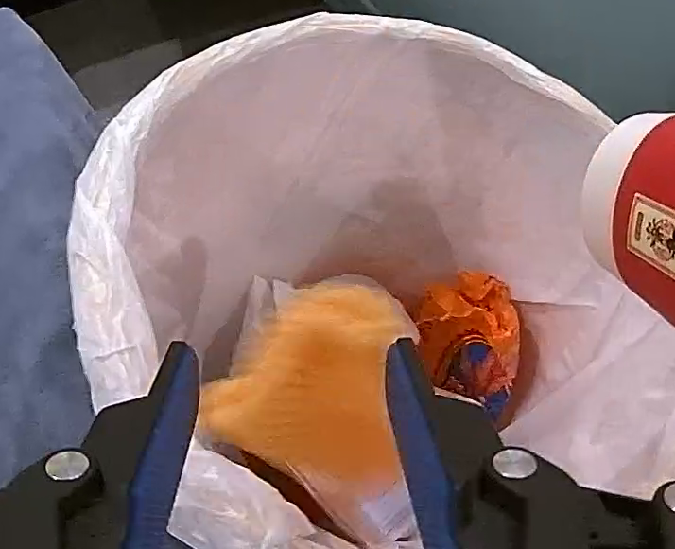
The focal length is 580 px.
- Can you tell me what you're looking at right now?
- I'm looking down into a bin with a white plastic liner, with a blurry orange item between my gripper's fingers, some crumpled rubbish inside and a red and white object at the right.
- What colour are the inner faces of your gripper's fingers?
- The inner faces of my gripper's fingers are blue.
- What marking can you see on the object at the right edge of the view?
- It has a pale rectangular label with a dark emblem on it.
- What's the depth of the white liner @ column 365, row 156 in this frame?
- 320 millimeters.
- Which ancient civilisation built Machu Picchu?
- The Inca
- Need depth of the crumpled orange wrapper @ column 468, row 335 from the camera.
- 322 millimeters.
